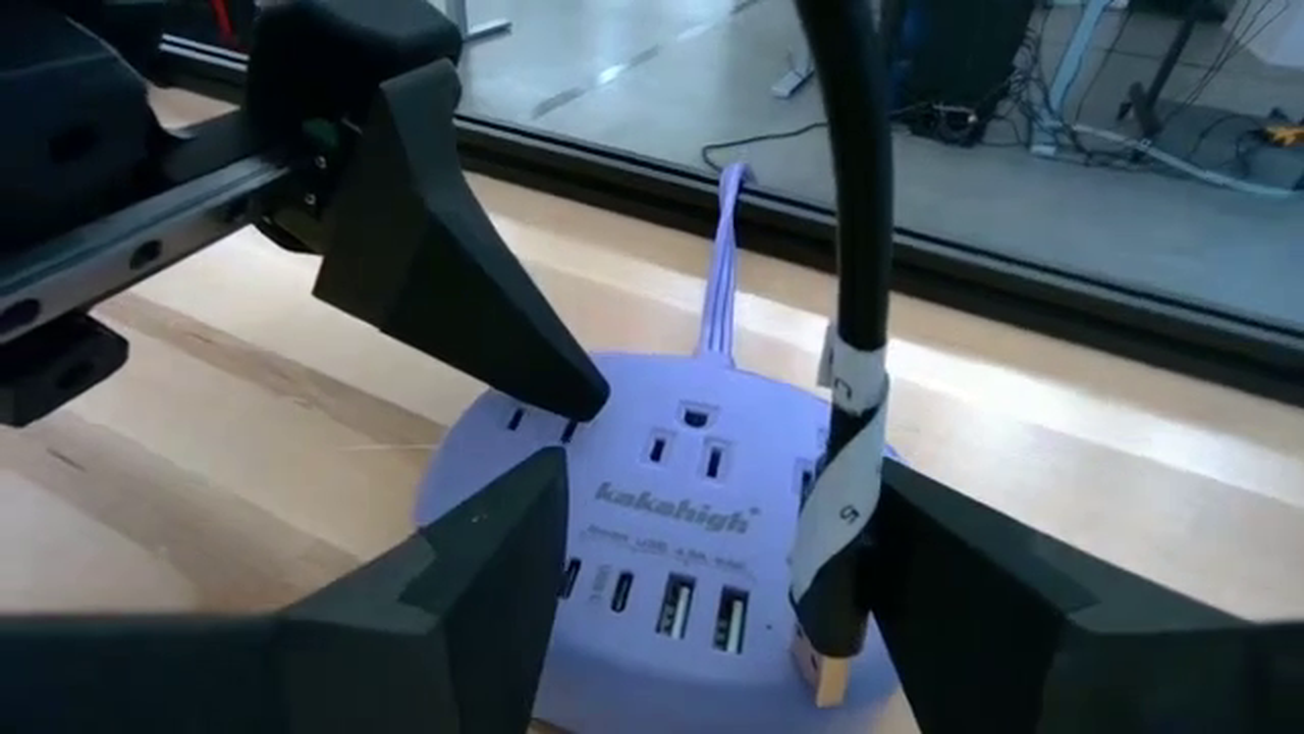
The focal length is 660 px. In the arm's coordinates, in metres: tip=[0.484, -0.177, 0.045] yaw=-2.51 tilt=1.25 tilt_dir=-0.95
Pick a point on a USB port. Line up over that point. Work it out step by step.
USB port: at (677, 602)
Spot straight below the gripper: (700, 579)
Error right in the image ≈ -0.005 m
Error up in the image ≈ -0.005 m
Image right, in the arm's axes = (cos(yaw), sin(yaw)) = (cos(-2.51), sin(-2.51)) = (-0.807, -0.590)
Image up, in the arm's axes = (-sin(yaw), cos(yaw)) = (0.590, -0.807)
Move = error right × image right + error up × image up = -0.005 × (-0.807, -0.590) + (-0.005) × (0.590, -0.807) = (0.001, 0.007) m
Target = tip + move = (0.484, -0.177) + (0.001, 0.007) = (0.485, -0.170) m
Distance to move = √(0.001² + 0.007²) = 0.007 m
Lined up before the move (within 0.02 m)? 0.007 < 0.02, so yes
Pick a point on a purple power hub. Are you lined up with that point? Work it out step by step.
Purple power hub: at (689, 459)
Spot straight below the gripper: (700, 579)
Error right in the image ≈ 0.000 m
Error up in the image ≈ 0.030 m
Image right, in the arm's axes = (cos(yaw), sin(yaw)) = (cos(-2.51), sin(-2.51)) = (-0.807, -0.590)
Image up, in the arm's axes = (-sin(yaw), cos(yaw)) = (0.590, -0.807)
Move = error right × image right + error up × image up = 0.000 × (-0.807, -0.590) + 0.030 × (0.590, -0.807) = (0.018, -0.024) m
Target = tip + move = (0.484, -0.177) + (0.018, -0.024) = (0.502, -0.201) m
Distance to move = √(0.018² + (-0.024)²) = 0.030 m
Lined up (within 0.02 m)? 0.030 ≥ 0.02, so no
